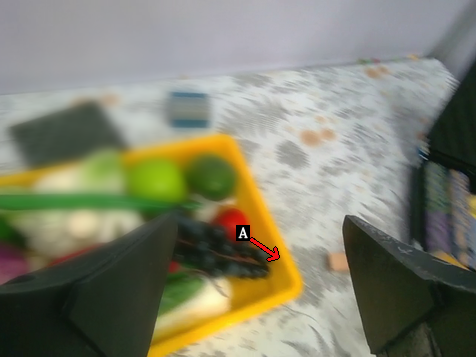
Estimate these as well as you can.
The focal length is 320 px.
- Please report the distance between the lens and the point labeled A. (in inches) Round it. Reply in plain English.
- The point labeled A is at a depth of 16 inches.
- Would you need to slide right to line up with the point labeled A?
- yep
